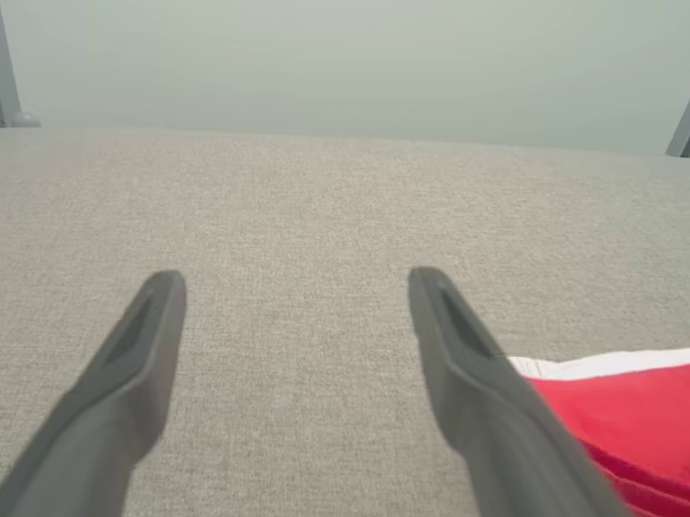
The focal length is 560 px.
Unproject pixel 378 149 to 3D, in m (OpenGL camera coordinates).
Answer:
(0.028, 0.094, -0.487)

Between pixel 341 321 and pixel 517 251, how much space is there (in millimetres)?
133

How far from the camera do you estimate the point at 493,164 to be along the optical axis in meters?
0.480

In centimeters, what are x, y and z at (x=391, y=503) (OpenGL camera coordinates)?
(1.8, -9.5, -22.0)

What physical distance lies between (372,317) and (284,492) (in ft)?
0.346

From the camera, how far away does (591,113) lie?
2.715 ft

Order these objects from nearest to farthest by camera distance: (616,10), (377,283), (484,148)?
(377,283), (484,148), (616,10)

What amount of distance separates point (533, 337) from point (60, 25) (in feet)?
2.302

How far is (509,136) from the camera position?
83.5 cm

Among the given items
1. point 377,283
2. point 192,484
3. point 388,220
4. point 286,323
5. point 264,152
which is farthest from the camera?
point 264,152

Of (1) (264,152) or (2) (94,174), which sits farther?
(1) (264,152)

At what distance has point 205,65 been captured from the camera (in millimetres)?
740

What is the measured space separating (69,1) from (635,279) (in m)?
0.706

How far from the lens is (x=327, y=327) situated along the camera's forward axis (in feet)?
0.938

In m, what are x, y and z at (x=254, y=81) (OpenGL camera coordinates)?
(-0.124, 0.243, -0.758)

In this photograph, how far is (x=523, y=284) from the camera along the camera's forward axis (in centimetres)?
33.2

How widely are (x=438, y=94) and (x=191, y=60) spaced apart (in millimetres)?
342

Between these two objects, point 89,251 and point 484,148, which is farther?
point 484,148

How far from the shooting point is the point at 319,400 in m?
0.251

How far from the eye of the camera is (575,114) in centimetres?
82.5

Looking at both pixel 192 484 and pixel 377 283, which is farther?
pixel 377 283

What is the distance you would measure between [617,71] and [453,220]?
0.563 metres

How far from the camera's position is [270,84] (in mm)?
760
